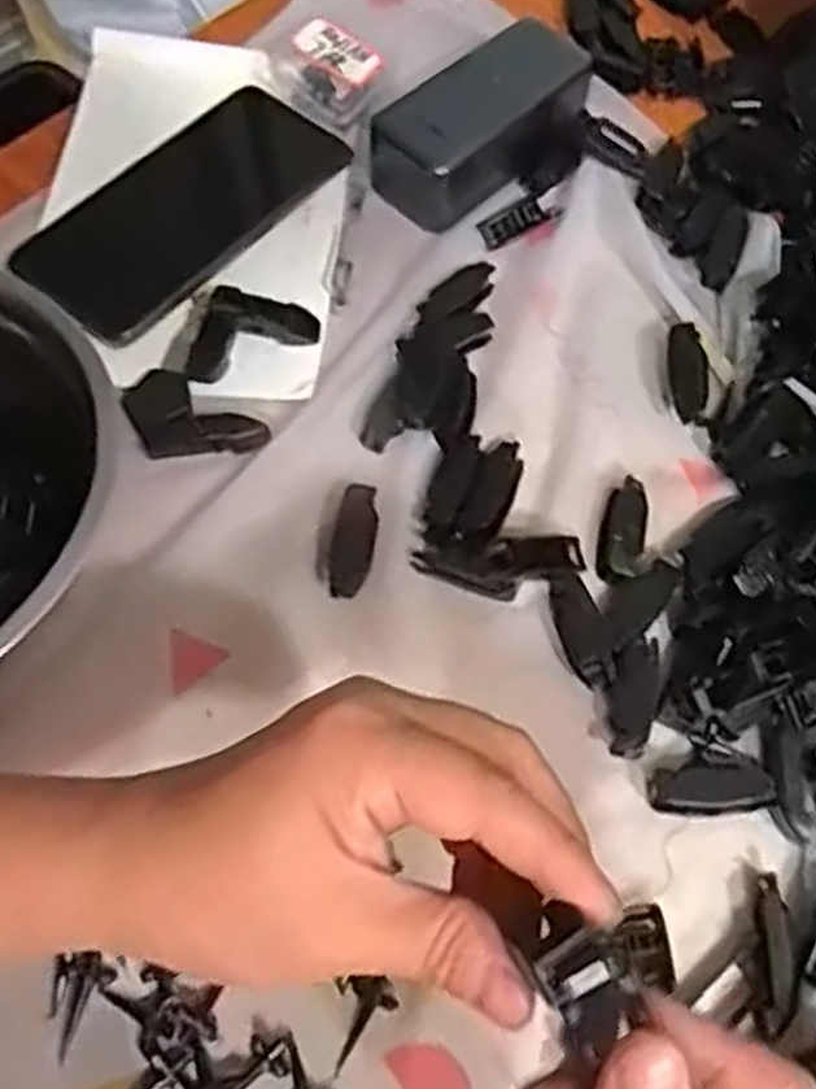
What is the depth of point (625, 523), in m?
0.448
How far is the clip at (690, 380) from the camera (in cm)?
49.5
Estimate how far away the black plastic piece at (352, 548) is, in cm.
43.7
